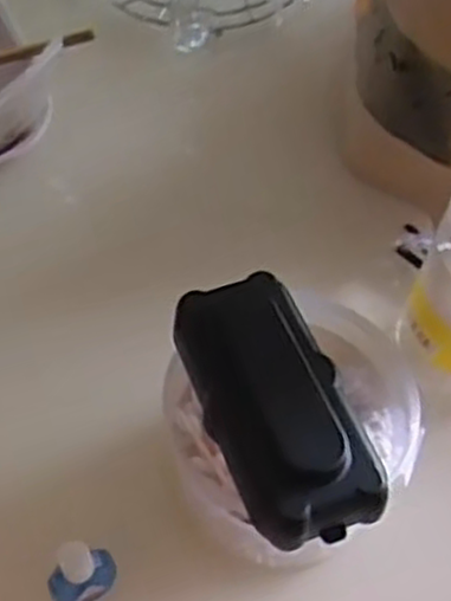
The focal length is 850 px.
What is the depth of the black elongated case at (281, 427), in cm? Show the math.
Edge pixels: (214, 288), (338, 541)
Actual size ≈ 10.7 cm
Apparent size = √((338 − 214)² + (541 − 288)²) = 282 px
Distance from the camera = focal length × actual size / apparent size = 850 × 10.7 / 282 = 32.3 cm
